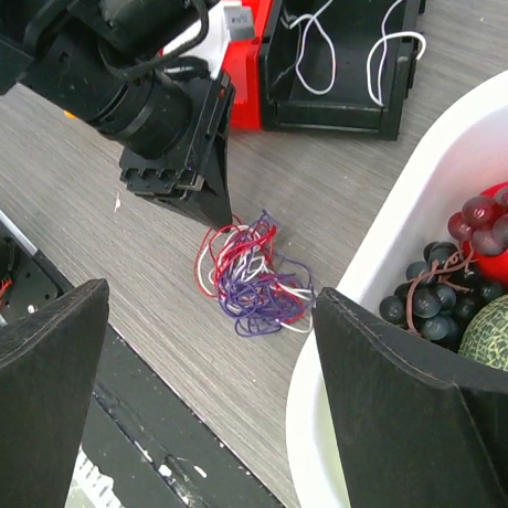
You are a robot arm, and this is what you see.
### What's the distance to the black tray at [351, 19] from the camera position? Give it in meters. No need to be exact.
0.42 m.

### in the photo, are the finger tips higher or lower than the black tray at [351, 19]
Lower.

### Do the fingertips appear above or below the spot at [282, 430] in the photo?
Above.

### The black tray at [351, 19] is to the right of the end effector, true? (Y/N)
Y.

